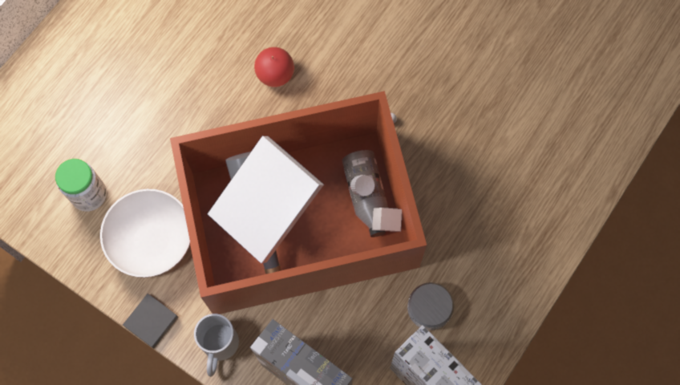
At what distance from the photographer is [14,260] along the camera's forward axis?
2.549 meters

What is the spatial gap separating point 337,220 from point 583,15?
0.677 m

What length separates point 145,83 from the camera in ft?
6.362

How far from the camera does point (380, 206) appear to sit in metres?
1.793

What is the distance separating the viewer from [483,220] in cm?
184.5

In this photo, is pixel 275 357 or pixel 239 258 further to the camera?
pixel 239 258

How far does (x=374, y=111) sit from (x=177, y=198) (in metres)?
0.422

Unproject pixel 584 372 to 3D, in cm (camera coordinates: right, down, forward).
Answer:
(62.8, 46.3, 244.9)

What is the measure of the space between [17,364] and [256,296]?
104.1 centimetres

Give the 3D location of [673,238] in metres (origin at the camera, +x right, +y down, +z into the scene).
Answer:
(0.897, 0.124, 2.557)

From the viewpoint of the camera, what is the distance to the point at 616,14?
198.2 cm

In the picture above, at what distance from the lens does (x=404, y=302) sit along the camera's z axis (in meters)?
1.797

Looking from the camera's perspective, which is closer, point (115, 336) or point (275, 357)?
point (275, 357)

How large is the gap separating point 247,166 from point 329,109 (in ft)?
0.616

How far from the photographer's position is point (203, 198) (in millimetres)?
1860

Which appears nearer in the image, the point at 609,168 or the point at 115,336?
the point at 609,168

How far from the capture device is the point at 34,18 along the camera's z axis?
1954 mm
